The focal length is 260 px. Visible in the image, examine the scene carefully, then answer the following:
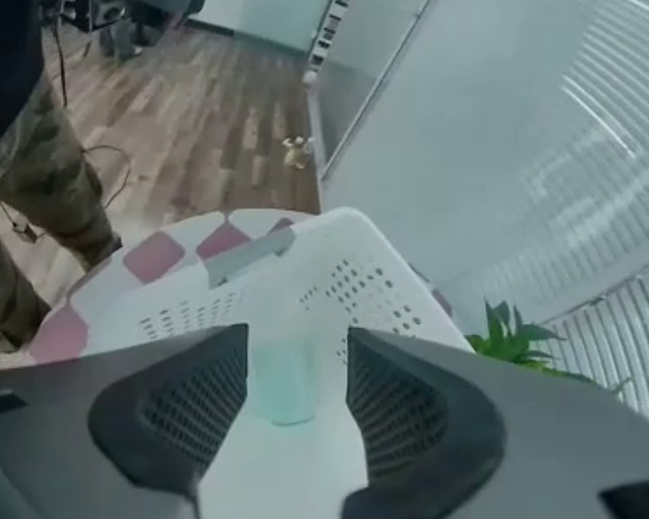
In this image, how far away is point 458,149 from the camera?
0.70 m

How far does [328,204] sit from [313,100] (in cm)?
123.9

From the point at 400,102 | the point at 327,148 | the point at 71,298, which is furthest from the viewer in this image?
the point at 327,148

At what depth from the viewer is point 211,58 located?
6.401 feet

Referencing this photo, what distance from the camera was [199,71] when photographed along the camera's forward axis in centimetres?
177.7

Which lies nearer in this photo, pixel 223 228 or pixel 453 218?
pixel 223 228

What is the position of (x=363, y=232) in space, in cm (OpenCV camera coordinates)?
(4.2, -2.8, 27.9)

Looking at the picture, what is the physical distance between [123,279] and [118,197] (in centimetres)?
108.2

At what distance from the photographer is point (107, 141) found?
115.0 centimetres

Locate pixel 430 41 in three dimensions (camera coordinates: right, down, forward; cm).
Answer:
(43.3, -80.6, 76.7)

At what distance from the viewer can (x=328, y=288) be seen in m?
0.35

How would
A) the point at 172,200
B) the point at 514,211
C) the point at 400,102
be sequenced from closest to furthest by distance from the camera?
1. the point at 514,211
2. the point at 400,102
3. the point at 172,200

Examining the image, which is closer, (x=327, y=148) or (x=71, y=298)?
(x=71, y=298)

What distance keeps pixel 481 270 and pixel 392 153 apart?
618mm

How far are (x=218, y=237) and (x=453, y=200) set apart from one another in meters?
0.64

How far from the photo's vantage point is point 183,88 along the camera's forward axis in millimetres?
1600

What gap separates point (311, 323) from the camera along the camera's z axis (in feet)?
1.34

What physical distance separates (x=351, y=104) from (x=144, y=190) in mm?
1260

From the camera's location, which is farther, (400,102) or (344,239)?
(400,102)

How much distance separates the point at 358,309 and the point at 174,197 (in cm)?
125.6

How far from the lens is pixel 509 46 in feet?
1.62

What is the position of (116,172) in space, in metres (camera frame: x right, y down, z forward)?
(-1.107, -0.418, 1.112)

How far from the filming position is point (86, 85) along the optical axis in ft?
4.00
